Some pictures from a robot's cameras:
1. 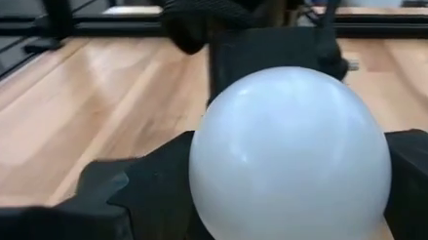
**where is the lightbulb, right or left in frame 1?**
Right

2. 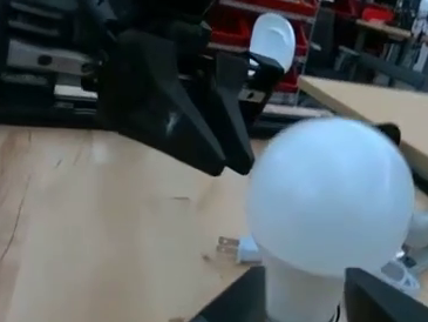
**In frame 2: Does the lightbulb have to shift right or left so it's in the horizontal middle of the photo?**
Left

